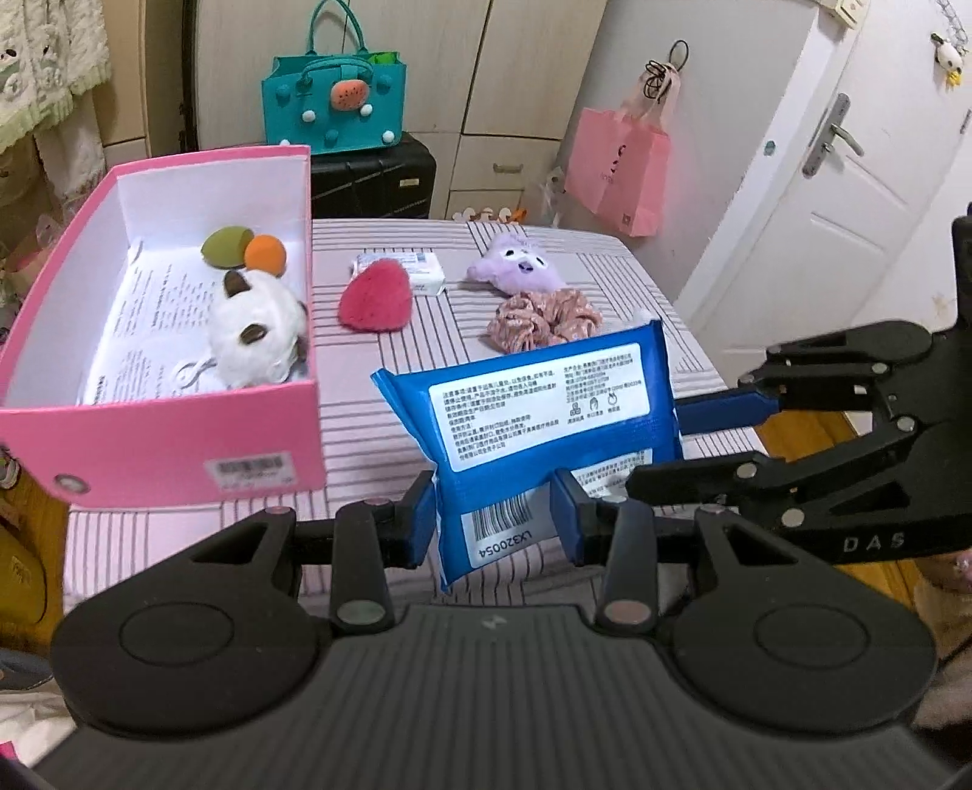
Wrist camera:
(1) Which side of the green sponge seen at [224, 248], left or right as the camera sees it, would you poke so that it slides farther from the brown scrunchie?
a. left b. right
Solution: b
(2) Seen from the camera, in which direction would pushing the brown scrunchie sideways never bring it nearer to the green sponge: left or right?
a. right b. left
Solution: a
